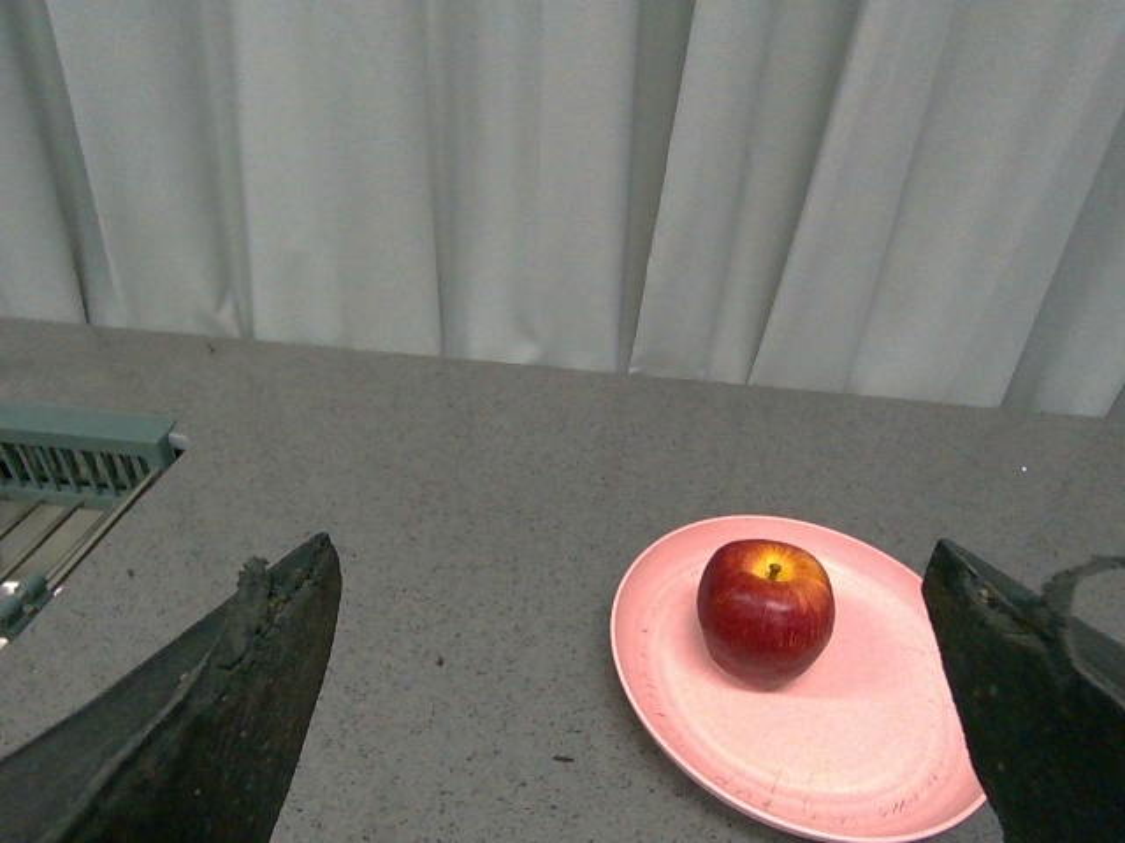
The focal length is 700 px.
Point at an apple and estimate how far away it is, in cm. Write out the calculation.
Location: (765, 608)
Edge pixels: (765, 540), (765, 684)
Span in the image = 684 - 540 = 144 px
Real span ~ 8.2 cm
Distance = focal length * real span / span in the image = 700 * 8.2 / 144 = 39.9 cm
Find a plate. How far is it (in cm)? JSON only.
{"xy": [844, 747], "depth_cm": 38.6}
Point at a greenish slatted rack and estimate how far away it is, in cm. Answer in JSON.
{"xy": [71, 476], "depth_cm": 60.8}
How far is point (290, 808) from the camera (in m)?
0.34
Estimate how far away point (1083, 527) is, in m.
0.58
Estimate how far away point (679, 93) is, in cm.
58.7
